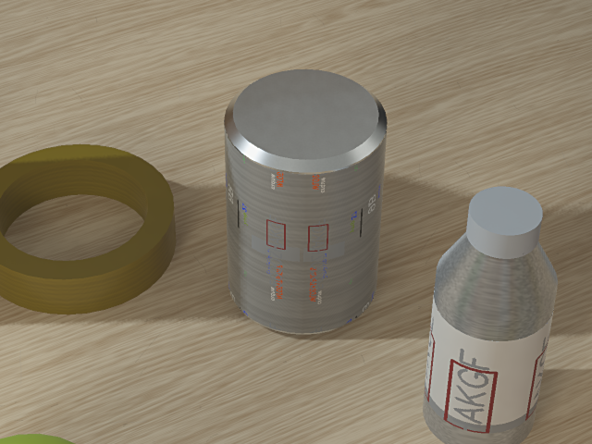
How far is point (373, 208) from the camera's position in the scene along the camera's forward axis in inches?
28.25

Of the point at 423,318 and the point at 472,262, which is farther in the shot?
the point at 423,318

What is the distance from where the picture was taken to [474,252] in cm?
64.0

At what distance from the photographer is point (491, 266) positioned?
0.637 meters

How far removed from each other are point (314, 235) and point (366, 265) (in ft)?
0.144

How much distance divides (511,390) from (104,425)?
185 mm

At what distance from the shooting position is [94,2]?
96.1cm

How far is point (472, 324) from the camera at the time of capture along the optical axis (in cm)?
64.8

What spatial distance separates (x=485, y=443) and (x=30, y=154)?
286 millimetres

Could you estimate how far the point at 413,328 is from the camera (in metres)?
0.758

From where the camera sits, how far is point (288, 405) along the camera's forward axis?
0.721 meters

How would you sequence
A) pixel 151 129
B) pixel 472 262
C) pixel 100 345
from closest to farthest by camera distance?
pixel 472 262 → pixel 100 345 → pixel 151 129

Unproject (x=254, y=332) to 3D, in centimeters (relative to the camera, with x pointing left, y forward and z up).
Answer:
(2.0, 75.5, -5.3)

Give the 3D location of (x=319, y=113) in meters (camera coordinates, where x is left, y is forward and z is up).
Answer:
(-0.011, 0.705, 0.049)

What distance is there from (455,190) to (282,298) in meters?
0.146

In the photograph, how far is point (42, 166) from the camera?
80.8cm

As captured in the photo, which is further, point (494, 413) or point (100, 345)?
point (100, 345)
